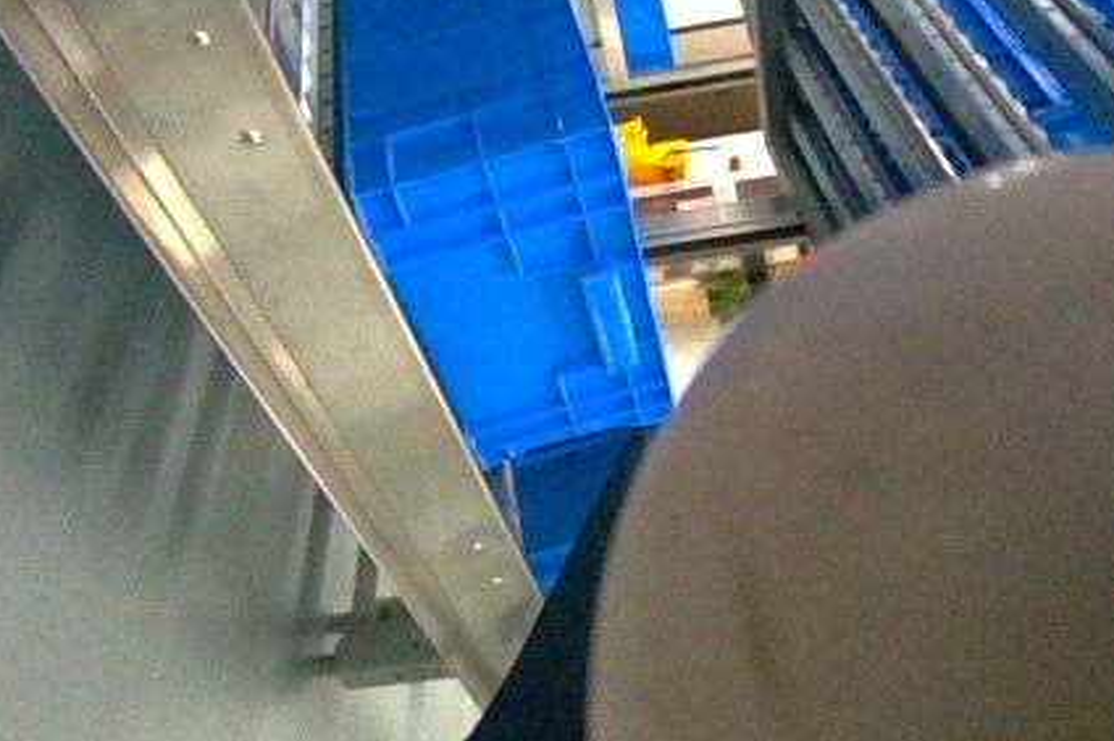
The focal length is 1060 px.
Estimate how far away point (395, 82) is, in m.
0.669
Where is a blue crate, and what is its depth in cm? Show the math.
Pixel: (476, 130)
Edge pixels: (340, 109), (581, 35)
Apparent size = sqrt((581 - 340)**2 + (109 - 35)**2) = 252 px
Actual size ~ 15.8 cm
Depth = focal length * actual size / apparent size = 1060 * 15.8 / 252 = 66.5 cm
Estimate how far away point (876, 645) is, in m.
0.072
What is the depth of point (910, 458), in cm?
7.7
